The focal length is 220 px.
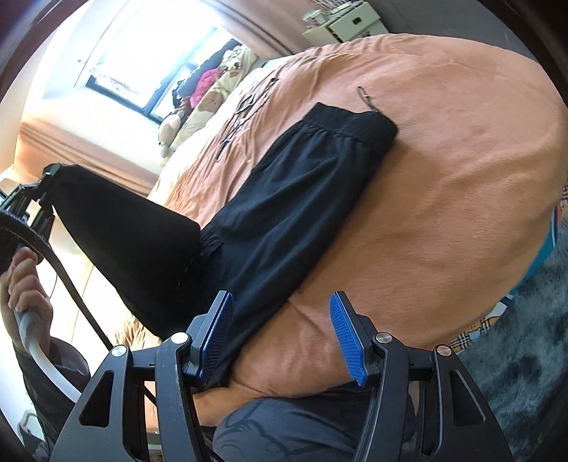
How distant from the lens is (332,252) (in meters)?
0.21

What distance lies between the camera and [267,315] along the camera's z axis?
0.708 ft

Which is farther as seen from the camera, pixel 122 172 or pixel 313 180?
pixel 122 172

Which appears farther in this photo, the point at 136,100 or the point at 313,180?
the point at 136,100

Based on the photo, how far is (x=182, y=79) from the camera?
5.526 ft

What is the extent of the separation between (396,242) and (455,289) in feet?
0.21

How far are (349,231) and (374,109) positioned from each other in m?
0.17

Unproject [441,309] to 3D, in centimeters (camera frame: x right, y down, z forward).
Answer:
(10.8, 4.6, 12.1)

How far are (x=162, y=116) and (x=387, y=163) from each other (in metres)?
2.47

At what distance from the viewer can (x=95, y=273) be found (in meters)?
1.26

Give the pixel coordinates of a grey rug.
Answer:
[525,341]

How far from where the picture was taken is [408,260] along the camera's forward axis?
0.15 metres

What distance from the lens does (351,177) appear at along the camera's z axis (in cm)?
19.6

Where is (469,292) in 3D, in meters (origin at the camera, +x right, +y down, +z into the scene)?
(0.125, 0.034, 0.110)

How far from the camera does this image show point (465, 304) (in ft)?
0.36

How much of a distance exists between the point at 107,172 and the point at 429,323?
6.251 feet

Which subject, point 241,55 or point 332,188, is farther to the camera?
point 241,55

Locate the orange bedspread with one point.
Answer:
[444,178]

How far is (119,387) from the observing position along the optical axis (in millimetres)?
48
